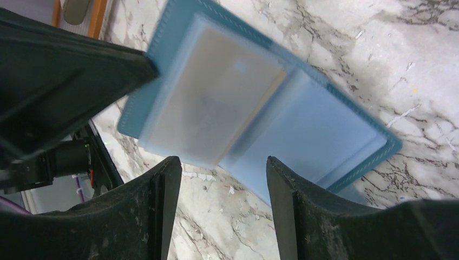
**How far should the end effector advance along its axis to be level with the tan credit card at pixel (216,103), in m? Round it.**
about 0.02 metres

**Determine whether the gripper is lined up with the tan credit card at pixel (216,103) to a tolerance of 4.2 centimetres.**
yes

